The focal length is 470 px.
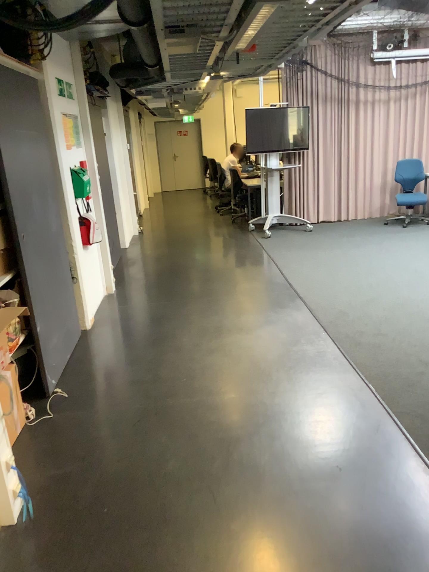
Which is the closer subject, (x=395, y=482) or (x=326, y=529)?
(x=326, y=529)

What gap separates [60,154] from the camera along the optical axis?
149 inches

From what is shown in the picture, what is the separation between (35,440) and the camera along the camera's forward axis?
2.65m

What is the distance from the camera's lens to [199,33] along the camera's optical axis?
2.51 m

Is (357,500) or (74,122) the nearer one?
(357,500)

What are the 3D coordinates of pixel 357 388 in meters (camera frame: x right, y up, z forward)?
(0.89, -0.67, 2.92)

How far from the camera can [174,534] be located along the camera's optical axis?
1.96 meters

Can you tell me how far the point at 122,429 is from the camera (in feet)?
8.79

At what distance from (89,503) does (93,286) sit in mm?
2659

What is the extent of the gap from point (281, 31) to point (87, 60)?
238 centimetres

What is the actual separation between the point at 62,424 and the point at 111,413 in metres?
0.28

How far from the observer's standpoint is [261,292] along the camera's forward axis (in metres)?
4.77

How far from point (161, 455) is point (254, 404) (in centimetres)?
67

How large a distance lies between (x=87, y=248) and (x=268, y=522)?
121 inches

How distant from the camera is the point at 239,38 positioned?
2.79 m

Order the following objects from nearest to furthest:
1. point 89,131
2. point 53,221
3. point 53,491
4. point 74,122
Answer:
point 53,491
point 53,221
point 74,122
point 89,131

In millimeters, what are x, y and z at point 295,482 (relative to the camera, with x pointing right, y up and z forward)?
(375, -935, 2186)

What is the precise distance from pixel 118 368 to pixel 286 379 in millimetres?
1194

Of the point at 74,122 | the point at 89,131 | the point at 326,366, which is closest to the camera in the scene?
the point at 326,366

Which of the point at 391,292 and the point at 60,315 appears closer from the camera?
the point at 60,315

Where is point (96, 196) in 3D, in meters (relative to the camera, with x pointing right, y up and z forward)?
(-1.18, 0.84, 4.77)

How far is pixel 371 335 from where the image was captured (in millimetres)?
3631

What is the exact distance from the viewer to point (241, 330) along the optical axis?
154 inches
